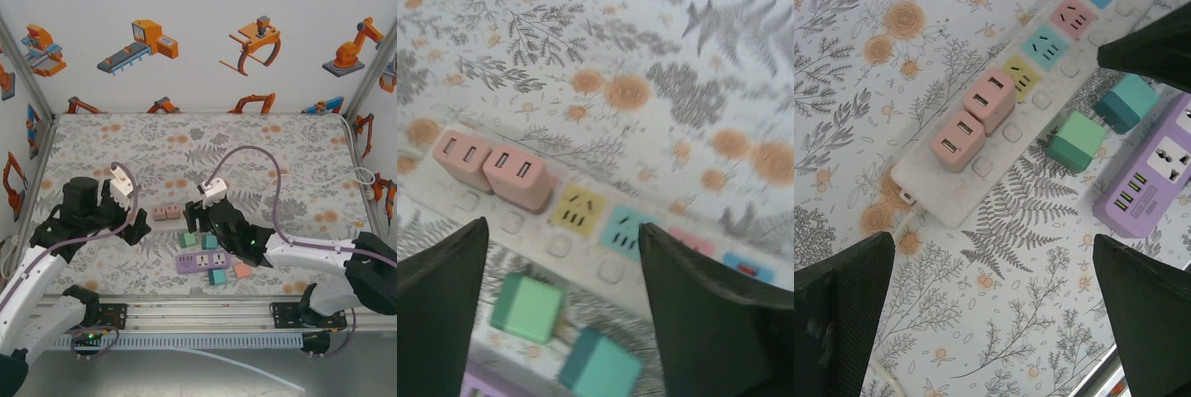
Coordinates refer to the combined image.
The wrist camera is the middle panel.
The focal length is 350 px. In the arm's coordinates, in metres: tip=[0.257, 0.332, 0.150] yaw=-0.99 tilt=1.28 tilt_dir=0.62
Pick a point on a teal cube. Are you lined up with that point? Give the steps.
Teal cube: at (599, 365)
Where the gripper would land if it went straight down: (581, 271)
Error right in the picture: about 0.011 m
Error up in the picture: about -0.061 m
Picture right, in the arm's axes = (cos(yaw), sin(yaw)) = (cos(-0.99), sin(-0.99)) = (0.549, -0.836)
Picture up, in the arm's axes = (-sin(yaw), cos(yaw)) = (0.836, 0.549)
Move = error right * picture right + error up * picture up = 0.011 * (0.549, -0.836) + (-0.061) * (0.836, 0.549) = (-0.045, -0.043) m
Target = tip + move = (0.257, 0.332) + (-0.045, -0.043) = (0.212, 0.289) m
Distance to move = sqrt((-0.045)^2 + (-0.043)^2) = 0.062 m
Lined up (within 0.02 m)? 0.062 >= 0.02, so no
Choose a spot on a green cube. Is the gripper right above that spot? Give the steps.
Green cube: at (526, 308)
Where the gripper would land if it went straight down: (581, 271)
Error right in the picture: about -0.040 m
Error up in the picture: about -0.025 m
Picture right, in the arm's axes = (cos(yaw), sin(yaw)) = (cos(-0.99), sin(-0.99)) = (0.549, -0.836)
Picture up, in the arm's axes = (-sin(yaw), cos(yaw)) = (0.836, 0.549)
Move = error right * picture right + error up * picture up = -0.040 * (0.549, -0.836) + (-0.025) * (0.836, 0.549) = (-0.043, 0.020) m
Target = tip + move = (0.257, 0.332) + (-0.043, 0.020) = (0.214, 0.352) m
Distance to move = sqrt((-0.043)^2 + 0.020^2) = 0.047 m
Lined up (within 0.02 m)? 0.047 >= 0.02, so no
